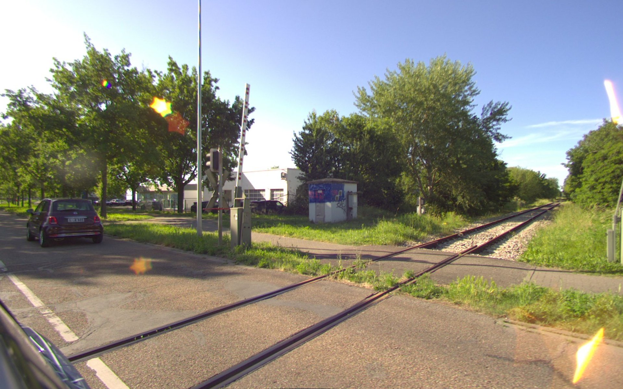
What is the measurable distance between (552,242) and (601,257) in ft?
4.66

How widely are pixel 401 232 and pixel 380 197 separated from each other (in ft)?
51.6

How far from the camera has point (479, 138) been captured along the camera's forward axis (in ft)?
116

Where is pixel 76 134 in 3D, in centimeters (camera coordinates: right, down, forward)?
(-1382, -344, 1943)

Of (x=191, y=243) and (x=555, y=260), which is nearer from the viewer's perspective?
(x=555, y=260)

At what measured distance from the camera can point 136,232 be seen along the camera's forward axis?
496 inches

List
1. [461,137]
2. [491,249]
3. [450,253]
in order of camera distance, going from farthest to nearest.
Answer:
[461,137] → [491,249] → [450,253]

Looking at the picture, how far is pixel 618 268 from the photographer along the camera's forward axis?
6.62 meters

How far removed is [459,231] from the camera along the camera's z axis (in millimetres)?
16312

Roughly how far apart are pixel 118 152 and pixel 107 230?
15.0m

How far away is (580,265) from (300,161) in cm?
2114

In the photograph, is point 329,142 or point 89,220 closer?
point 89,220

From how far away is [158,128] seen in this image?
881 inches

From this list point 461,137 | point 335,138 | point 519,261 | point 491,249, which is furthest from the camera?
point 461,137

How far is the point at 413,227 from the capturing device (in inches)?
588

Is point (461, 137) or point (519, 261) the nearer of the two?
point (519, 261)

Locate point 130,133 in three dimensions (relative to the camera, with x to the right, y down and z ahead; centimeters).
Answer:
(-1196, -398, 2199)

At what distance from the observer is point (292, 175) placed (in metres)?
49.8

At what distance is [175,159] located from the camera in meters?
29.1

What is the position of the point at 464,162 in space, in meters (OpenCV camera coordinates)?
(14.88, -2.85, 30.61)

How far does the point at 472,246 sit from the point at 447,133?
28.9 m

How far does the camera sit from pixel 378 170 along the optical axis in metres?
27.6

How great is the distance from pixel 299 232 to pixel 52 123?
16.0 m
